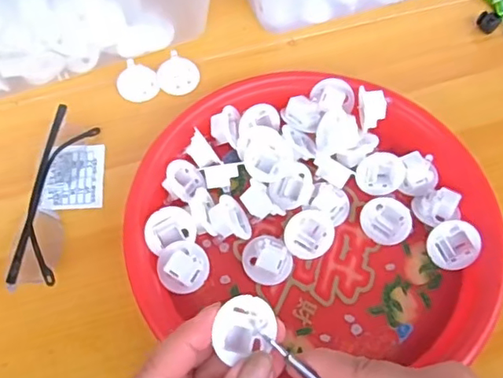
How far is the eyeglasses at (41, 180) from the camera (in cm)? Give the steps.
Edges: (67, 107), (11, 288)
Physical size ≈ 12.7 cm
Apparent size = √((67 − 11)² + (288 − 107)²) = 189 px
Focal length ≈ 540 px
Distance = focal length × physical size ÷ apparent size = 540 × 12.7 ÷ 189 = 36.3 cm
